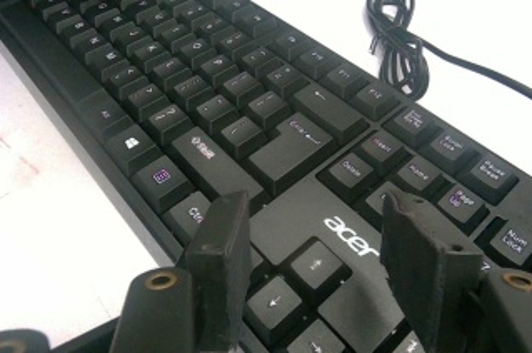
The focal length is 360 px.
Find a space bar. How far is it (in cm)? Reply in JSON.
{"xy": [72, 80], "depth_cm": 17.7}
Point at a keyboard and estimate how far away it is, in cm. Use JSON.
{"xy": [212, 105], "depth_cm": 16.3}
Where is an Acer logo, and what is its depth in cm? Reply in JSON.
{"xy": [336, 223], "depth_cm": 13.5}
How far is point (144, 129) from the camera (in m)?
0.163
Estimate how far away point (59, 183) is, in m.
0.164
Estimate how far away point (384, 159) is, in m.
0.145
